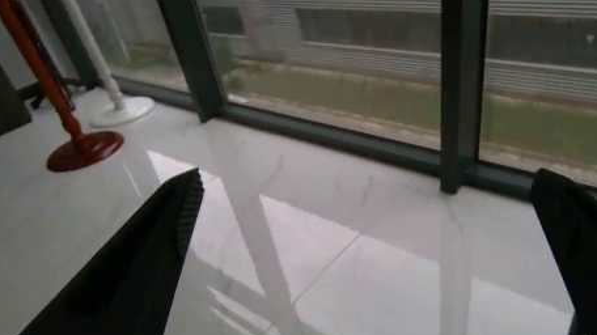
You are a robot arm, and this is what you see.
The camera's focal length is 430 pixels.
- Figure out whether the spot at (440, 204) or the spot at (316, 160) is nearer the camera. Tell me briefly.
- I'd say the spot at (440, 204).
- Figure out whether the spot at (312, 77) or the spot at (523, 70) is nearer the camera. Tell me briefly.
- I'd say the spot at (523, 70).
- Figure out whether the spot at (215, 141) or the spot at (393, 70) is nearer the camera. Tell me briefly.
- I'd say the spot at (393, 70).
